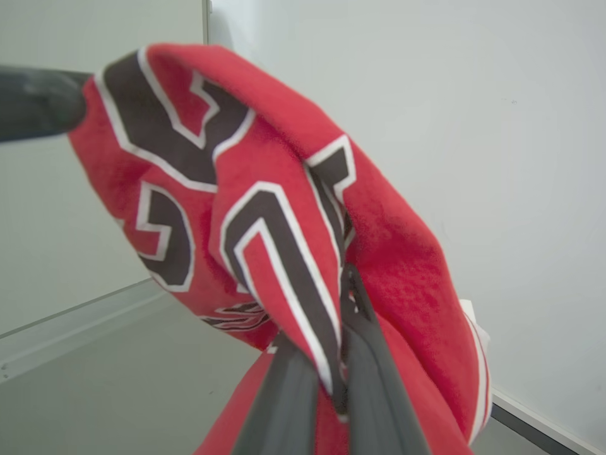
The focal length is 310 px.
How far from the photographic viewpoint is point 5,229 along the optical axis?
530 mm

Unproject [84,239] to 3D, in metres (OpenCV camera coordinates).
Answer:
(-0.398, 0.023, 0.600)

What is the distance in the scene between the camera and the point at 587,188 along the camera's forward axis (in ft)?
1.109

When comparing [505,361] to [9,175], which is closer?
[505,361]

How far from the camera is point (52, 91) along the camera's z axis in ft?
0.306

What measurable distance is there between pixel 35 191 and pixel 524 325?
2.648 feet

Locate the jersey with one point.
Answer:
[252, 189]

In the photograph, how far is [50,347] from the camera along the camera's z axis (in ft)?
1.972

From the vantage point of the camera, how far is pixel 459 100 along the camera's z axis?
43.8 centimetres

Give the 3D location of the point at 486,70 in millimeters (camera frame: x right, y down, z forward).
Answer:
(248, -215, 405)

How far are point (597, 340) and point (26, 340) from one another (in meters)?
0.946

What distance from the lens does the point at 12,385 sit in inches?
20.89

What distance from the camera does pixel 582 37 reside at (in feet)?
1.039

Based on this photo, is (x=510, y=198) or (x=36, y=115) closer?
(x=36, y=115)

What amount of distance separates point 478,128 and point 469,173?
0.208ft

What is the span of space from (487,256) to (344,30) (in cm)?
45.2

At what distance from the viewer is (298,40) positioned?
0.630 m

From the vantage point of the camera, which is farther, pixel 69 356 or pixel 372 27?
pixel 69 356
